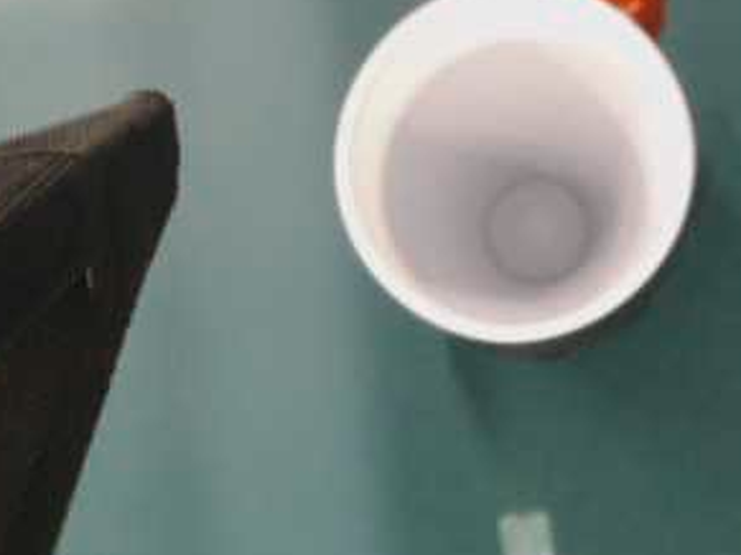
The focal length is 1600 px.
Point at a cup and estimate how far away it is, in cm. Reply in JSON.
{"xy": [515, 128], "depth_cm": 40.0}
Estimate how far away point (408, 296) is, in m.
0.343
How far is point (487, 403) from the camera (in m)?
0.421
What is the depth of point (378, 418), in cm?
42.2
